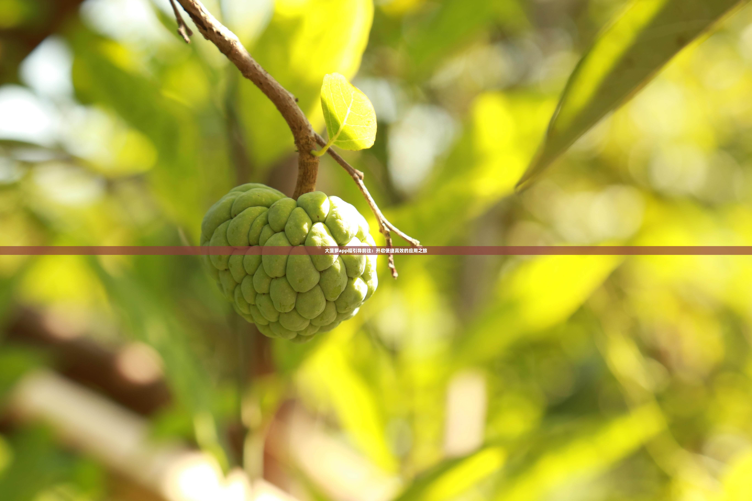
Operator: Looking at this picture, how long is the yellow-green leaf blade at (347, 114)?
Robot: 3.1 cm
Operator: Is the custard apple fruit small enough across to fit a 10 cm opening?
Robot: yep
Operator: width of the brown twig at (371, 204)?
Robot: 0.3 cm
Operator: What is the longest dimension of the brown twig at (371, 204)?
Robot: 6.1 cm
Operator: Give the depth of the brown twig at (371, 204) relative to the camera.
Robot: 26.0 cm
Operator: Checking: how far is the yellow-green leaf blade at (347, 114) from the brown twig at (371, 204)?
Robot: 3.6 cm
